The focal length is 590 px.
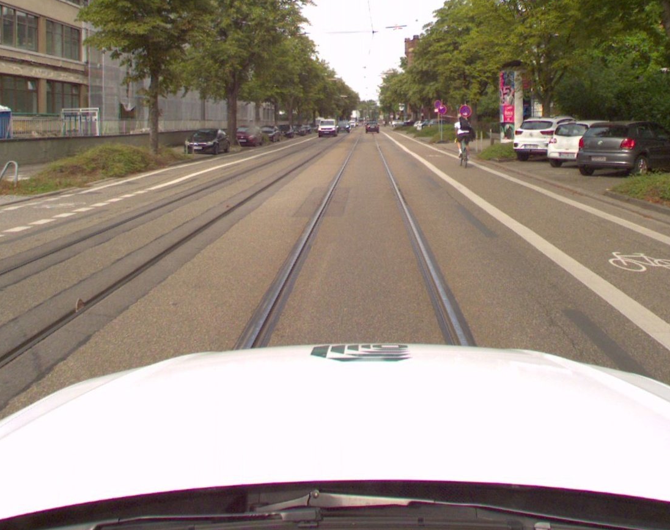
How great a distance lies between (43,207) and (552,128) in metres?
16.2

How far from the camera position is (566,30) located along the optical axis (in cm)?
2178

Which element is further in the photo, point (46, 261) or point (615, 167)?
point (615, 167)

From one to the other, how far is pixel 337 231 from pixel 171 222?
109 inches

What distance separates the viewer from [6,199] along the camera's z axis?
1391 cm

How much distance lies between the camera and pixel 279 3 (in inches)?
1351

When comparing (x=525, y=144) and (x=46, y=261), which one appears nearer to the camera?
(x=46, y=261)

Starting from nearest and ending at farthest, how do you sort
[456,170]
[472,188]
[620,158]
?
1. [472,188]
2. [620,158]
3. [456,170]

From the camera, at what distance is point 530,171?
1721 centimetres

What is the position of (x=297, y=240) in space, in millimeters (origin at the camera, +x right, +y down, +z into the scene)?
(-474, -337, 7866)

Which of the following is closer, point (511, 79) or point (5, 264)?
point (5, 264)

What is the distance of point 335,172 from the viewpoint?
17.6m

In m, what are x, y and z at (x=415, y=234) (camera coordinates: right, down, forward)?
(1.10, -0.42, 8.16)

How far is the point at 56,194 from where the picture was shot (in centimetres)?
1508

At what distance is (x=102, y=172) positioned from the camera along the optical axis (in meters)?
18.6

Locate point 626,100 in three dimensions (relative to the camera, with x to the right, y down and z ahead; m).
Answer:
(13.72, -7.47, 26.52)

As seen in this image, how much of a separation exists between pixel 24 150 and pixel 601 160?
19804 millimetres

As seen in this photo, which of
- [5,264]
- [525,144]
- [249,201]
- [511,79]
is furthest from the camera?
[511,79]

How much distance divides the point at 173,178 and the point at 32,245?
980 cm

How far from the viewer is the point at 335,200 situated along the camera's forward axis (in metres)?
11.6

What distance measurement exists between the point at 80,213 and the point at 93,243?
3365mm

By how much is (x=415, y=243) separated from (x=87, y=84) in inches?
1749

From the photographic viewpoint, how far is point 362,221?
30.1 ft
